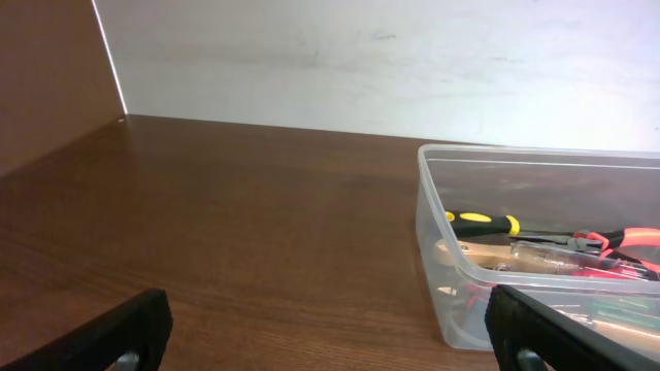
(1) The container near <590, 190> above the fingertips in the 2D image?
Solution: Yes.
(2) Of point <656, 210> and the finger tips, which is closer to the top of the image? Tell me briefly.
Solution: Point <656, 210> is nearer the top of the image than the finger tips.
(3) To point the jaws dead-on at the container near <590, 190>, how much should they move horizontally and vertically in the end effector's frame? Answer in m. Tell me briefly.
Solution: You'd move 0.302 metres right and 0.102 metres down.
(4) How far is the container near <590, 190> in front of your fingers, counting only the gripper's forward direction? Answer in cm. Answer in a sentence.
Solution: To be level with the container near <590, 190>, the gripper must still advance 27.5 centimetres.
